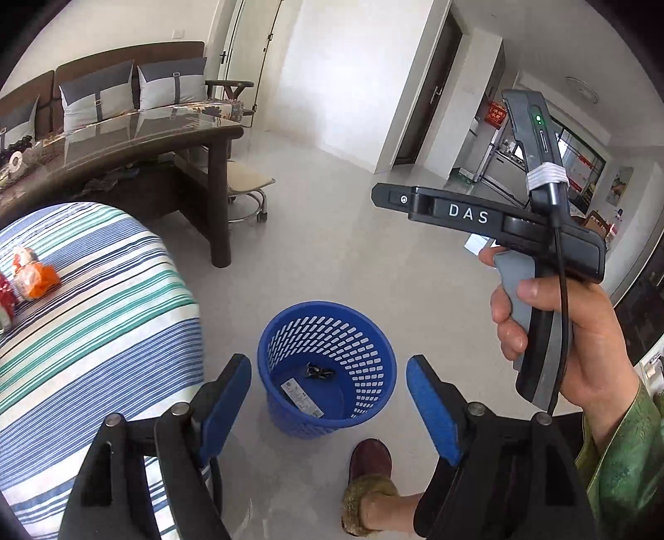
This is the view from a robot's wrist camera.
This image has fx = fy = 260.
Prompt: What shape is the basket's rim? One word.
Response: Round

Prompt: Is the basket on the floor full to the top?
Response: No, it's mostly empty

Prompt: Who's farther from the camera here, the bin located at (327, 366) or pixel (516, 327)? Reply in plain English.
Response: Comparing the bin located at (327, 366) with pixel (516, 327), the object at greater depth is the bin located at (327, 366).

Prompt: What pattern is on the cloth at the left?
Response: Blue, green and white stripes

